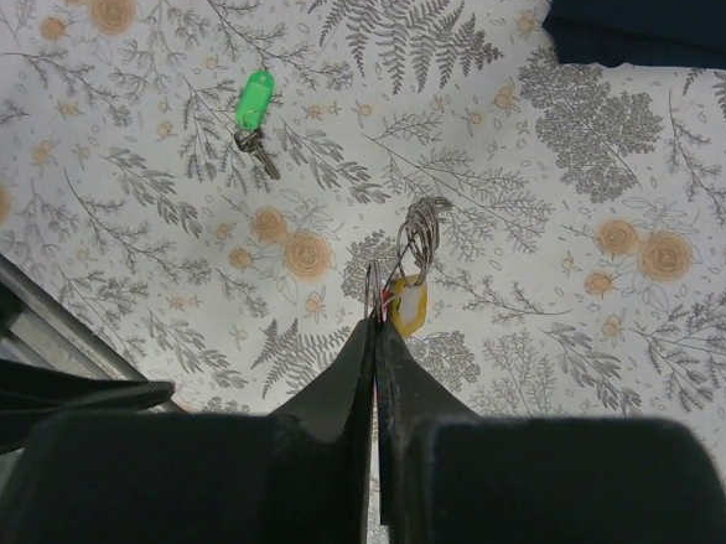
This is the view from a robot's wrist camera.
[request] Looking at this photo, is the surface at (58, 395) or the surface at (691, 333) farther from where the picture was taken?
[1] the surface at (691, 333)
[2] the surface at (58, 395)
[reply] 1
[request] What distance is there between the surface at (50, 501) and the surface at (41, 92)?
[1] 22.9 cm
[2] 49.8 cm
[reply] 2
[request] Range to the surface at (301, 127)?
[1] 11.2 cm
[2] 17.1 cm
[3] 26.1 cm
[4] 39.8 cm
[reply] 4
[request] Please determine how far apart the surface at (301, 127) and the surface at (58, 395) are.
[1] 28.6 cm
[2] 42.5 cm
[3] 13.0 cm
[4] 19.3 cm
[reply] 1
